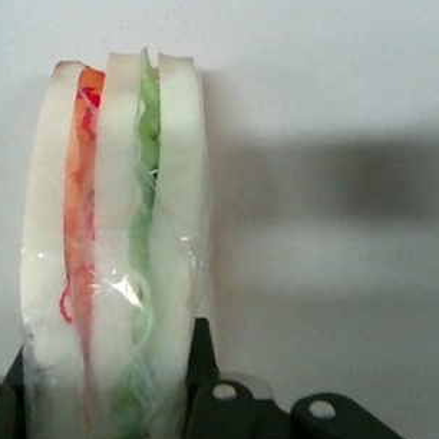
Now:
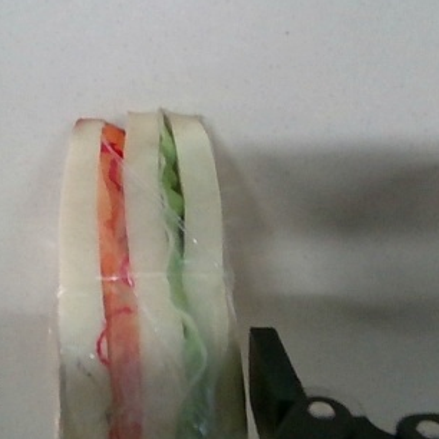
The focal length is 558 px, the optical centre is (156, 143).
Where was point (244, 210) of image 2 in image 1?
[270, 154]
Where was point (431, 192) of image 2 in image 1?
out of view
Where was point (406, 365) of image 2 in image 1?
[428, 305]
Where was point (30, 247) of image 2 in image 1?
hidden
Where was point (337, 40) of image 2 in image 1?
out of view
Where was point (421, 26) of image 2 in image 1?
out of view
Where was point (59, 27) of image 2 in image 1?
out of view
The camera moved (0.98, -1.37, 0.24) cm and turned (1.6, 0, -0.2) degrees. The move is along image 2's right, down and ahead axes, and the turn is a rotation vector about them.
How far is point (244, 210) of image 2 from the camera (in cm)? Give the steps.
In image 1: (270, 154)
Lens distortion: small
Corrected for the turn = (270, 154) rotated by (-1.6, 0, 0.2) degrees = (270, 170)
Parallax in y = 170 - 210 = -40 px
Pixels from centre = 170 - 143 = 27 px
Depth = (focal length * move down - pixels from centre * move ahead) / parallax = (558 * (-1.37) - 27 * 0.24) / (-40) = (-764.46 - 6.48) / (-40) = -770.94 / (-40) = 19.3 cm
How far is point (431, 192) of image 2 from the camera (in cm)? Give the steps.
In image 1: out of view, so can't triangulate
Depth: about 18.8 cm
